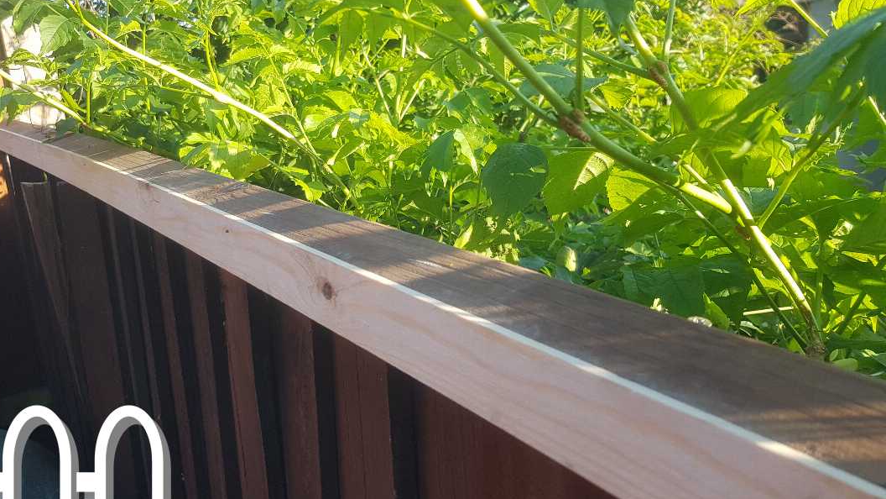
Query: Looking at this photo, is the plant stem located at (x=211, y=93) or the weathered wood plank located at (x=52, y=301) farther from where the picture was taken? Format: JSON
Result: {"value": "weathered wood plank"}
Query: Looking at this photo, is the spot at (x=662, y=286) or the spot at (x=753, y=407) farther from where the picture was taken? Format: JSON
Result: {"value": "spot at (x=662, y=286)"}
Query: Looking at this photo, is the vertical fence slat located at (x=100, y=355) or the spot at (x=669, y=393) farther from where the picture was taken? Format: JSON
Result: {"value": "vertical fence slat located at (x=100, y=355)"}
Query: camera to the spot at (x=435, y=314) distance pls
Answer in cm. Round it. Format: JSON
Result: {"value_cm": 143}
